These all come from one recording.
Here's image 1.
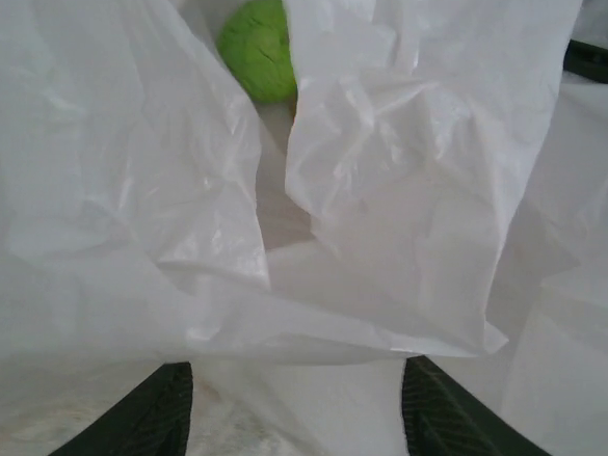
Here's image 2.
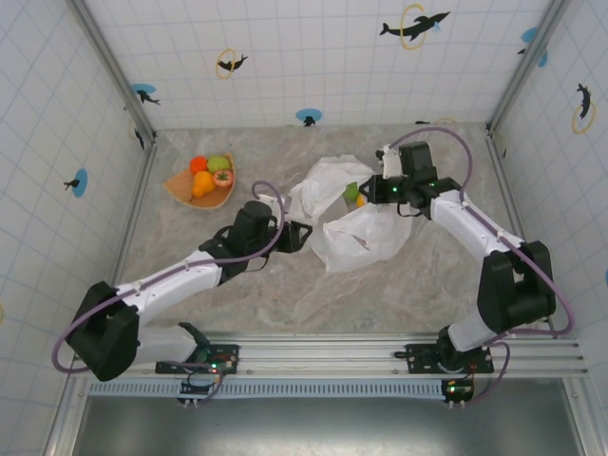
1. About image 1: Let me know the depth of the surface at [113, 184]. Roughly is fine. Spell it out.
Twenty centimetres.
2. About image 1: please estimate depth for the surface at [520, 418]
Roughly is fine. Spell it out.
Thirty-three centimetres.
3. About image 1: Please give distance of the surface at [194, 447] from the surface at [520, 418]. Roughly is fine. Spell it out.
Twenty-seven centimetres.
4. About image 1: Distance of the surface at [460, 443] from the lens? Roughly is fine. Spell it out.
Six centimetres.
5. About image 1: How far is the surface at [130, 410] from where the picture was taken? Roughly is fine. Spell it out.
Seven centimetres.
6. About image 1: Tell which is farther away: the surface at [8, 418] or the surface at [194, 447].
The surface at [194, 447].
